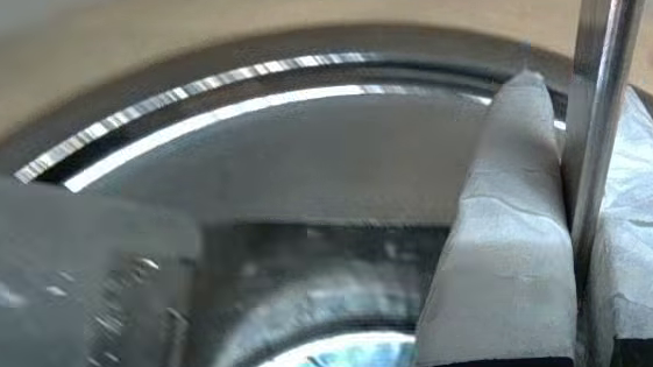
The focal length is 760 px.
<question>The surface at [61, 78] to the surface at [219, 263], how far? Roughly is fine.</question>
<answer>About 66 mm.</answer>
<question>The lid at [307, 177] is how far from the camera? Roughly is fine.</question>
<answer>Depth: 198 mm.</answer>
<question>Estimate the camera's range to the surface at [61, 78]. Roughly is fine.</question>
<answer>Approximately 210 mm.</answer>
